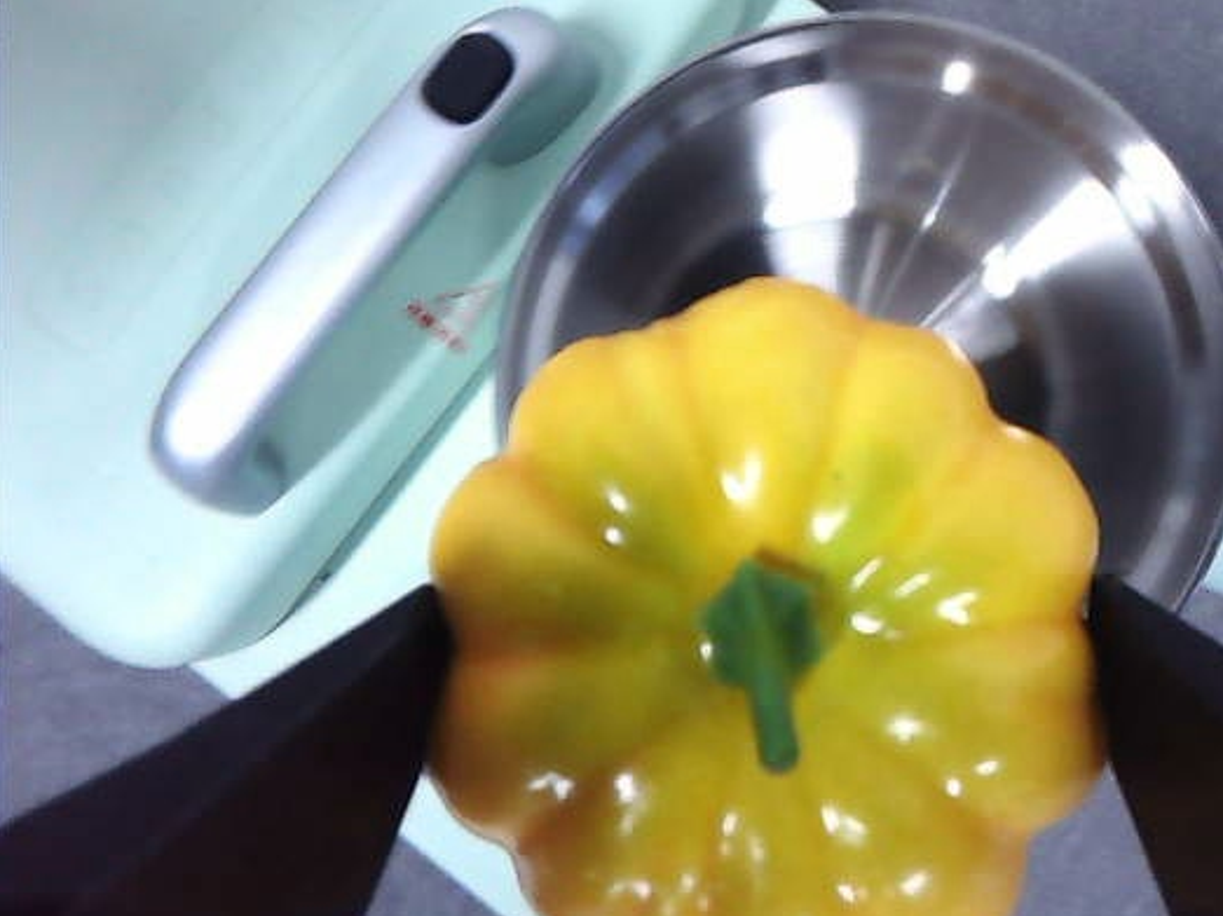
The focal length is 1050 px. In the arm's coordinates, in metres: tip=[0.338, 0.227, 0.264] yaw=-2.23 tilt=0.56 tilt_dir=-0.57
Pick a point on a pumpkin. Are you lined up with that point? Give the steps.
Pumpkin: at (769, 614)
Going straight down, the gripper lands at: (772, 618)
Gap right in the image ≈ 0.000 m
Gap up in the image ≈ 0.001 m
Image right, in the arm's axes = (cos(yaw), sin(yaw)) = (cos(-2.23), sin(-2.23)) = (-0.612, -0.790)
Image up, in the arm's axes = (-sin(yaw), cos(yaw)) = (0.790, -0.612)
Move = gap right × image right + gap up × image up = 0.000 × (-0.612, -0.790) + 0.001 × (0.790, -0.612) = (0.001, -0.001) m
New position = tip + move = (0.338, 0.227) + (0.001, -0.001) = (0.339, 0.226) m
Distance to move = √(0.001² + (-0.001)²) = 0.001 m
Lined up (within 0.02 m)? 0.001 < 0.02, so yes
